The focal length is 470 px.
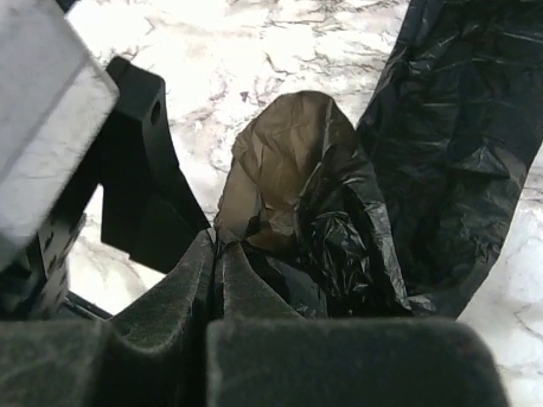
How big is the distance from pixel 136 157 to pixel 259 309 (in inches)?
3.19

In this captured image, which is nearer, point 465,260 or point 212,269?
point 212,269

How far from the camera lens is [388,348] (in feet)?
0.110

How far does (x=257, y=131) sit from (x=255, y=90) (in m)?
0.206

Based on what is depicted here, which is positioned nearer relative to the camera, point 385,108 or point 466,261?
point 466,261

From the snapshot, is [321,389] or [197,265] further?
[197,265]

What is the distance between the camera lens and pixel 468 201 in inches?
11.83

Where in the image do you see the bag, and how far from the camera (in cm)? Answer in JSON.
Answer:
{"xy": [472, 72], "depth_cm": 30.9}

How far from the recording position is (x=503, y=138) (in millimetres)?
298

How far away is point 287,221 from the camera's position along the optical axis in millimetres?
165

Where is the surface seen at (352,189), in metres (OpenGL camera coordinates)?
(0.031, 0.006, -0.179)

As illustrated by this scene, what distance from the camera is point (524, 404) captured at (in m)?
0.286

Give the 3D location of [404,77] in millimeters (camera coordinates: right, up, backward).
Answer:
(91, 86, -322)

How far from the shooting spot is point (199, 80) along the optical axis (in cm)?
38.5

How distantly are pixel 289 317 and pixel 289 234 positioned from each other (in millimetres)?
84

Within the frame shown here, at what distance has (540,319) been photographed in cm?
28.8

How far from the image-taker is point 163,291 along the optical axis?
0.315 ft

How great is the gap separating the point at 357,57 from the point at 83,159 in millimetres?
251
